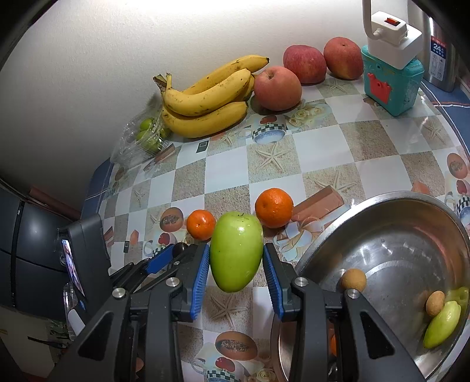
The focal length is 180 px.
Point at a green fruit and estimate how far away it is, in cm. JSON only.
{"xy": [237, 236], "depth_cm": 10.8}
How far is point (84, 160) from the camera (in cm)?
54.5
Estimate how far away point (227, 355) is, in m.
0.16
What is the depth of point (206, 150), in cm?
28.4
